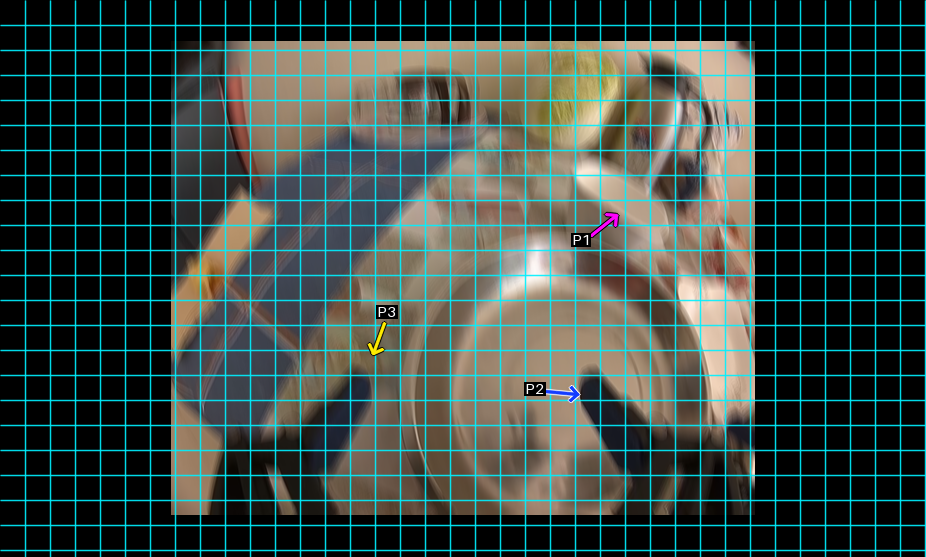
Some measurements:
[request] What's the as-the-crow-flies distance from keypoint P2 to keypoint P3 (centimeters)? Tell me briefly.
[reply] Looks like 14.0 centimetres.
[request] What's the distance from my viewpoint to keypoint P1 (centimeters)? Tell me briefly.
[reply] It's roughly 16.8 centimetres from the lens.
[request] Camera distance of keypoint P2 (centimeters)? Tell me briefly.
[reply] It's roughly 14.0 centimetres from the lens.
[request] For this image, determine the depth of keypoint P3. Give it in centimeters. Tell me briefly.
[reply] The depth is 15.1 centimetres.
